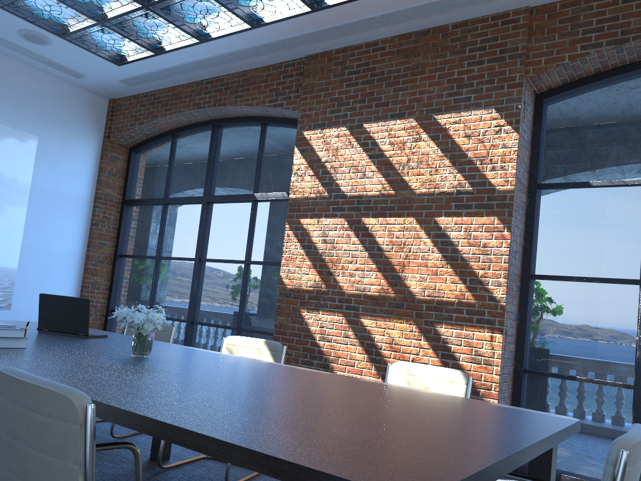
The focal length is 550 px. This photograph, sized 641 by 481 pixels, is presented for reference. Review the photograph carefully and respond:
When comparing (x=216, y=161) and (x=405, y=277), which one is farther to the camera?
(x=216, y=161)

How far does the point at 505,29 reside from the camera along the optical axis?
4.90 meters

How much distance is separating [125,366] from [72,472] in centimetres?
142

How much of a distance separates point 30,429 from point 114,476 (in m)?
2.38

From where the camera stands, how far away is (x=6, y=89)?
7147 millimetres

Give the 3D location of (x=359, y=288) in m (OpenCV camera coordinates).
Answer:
(0.38, 0.25, 5.39)

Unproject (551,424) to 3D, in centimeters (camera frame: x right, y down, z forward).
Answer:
(97, 68, 234)

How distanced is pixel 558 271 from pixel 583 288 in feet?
0.81

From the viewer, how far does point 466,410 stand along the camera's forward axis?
2471 mm

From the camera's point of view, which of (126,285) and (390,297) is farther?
(126,285)

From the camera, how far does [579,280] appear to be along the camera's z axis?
15.4ft

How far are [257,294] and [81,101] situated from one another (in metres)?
4.00

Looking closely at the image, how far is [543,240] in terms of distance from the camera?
4.93 m

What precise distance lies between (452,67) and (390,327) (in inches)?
97.5

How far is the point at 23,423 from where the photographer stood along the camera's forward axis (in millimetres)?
1437

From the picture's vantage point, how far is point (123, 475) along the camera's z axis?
11.6 ft

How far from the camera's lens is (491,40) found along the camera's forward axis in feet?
16.3

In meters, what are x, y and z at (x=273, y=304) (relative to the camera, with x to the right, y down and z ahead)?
(-0.56, 0.49, 6.61)

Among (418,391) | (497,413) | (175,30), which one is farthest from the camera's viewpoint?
(175,30)

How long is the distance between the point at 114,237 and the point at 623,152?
6803 millimetres

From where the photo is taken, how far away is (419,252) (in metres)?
5.08

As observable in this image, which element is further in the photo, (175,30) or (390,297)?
(175,30)

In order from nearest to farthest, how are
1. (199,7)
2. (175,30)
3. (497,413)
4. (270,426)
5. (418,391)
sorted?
1. (270,426)
2. (497,413)
3. (418,391)
4. (199,7)
5. (175,30)
